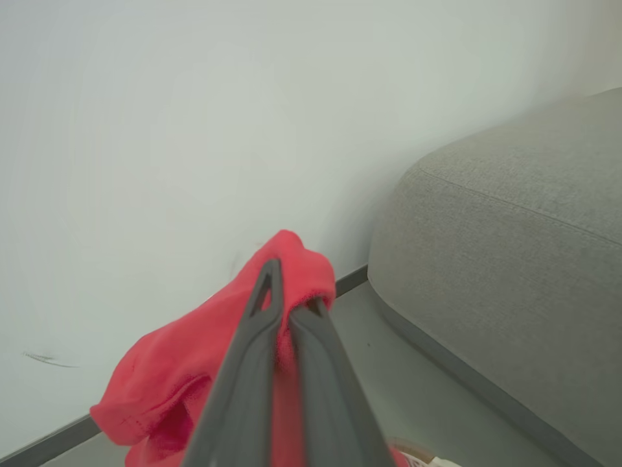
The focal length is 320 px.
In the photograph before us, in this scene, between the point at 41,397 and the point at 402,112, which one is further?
the point at 402,112

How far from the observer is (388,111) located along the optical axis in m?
0.505

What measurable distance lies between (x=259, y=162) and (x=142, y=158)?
0.460ft

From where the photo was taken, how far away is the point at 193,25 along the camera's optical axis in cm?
28.8

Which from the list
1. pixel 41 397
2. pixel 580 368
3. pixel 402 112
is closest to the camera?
pixel 580 368

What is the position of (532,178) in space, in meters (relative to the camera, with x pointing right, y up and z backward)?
(0.240, 0.059, -0.352)

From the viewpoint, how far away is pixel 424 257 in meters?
0.428

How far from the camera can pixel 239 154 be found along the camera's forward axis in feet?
1.258

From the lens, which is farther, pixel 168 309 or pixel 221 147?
pixel 168 309

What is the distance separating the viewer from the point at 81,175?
289 mm

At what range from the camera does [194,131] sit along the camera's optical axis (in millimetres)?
337

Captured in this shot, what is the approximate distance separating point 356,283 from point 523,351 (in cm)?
36.4

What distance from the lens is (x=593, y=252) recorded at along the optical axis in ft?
0.965

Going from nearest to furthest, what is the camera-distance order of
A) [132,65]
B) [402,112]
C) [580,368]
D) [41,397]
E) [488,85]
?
[132,65], [580,368], [41,397], [402,112], [488,85]

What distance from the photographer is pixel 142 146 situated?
12.27 inches

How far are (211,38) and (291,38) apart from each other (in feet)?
0.317

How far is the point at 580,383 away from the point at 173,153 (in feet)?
1.552

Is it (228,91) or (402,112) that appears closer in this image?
(228,91)

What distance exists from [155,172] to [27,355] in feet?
0.839

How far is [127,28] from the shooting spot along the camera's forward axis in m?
0.258

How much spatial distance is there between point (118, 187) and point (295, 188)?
231 mm

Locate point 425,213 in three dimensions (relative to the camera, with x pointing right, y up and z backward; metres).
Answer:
(0.146, 0.025, -0.416)

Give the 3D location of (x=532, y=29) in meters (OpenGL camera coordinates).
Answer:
(0.457, 0.420, -0.647)
